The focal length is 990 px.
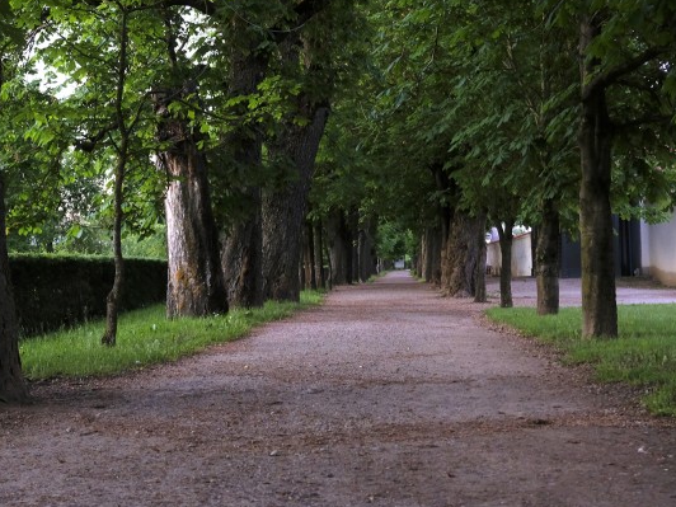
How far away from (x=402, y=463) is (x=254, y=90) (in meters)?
12.6

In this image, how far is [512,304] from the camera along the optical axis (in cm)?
2496

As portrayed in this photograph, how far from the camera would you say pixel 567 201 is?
1617 centimetres

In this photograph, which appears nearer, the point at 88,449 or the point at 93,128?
the point at 88,449

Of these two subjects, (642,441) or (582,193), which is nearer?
(642,441)

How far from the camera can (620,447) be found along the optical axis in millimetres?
6380

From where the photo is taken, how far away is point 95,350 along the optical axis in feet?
40.5

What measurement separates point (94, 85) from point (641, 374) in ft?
30.3

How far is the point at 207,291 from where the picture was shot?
58.9 feet

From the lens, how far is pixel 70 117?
14133 mm

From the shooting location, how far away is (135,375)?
1061 centimetres

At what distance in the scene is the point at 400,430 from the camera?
7194 millimetres

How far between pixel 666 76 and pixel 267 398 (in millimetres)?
5403

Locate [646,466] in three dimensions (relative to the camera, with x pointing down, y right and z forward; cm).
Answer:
(124, 179, 583)

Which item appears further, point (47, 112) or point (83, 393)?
point (47, 112)

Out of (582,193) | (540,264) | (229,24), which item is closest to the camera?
(582,193)

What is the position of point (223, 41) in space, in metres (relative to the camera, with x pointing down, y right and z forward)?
(-3.57, -1.94, 16.57)

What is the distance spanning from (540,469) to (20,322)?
13102 millimetres

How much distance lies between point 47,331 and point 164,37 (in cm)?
643

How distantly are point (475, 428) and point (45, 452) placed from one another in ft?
9.79

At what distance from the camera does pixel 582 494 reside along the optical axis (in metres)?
5.25

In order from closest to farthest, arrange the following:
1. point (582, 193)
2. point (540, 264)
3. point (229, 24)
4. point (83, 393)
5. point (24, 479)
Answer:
1. point (24, 479)
2. point (83, 393)
3. point (582, 193)
4. point (229, 24)
5. point (540, 264)

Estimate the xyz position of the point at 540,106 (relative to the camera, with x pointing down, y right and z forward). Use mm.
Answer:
(-2106, 2892, 14119)
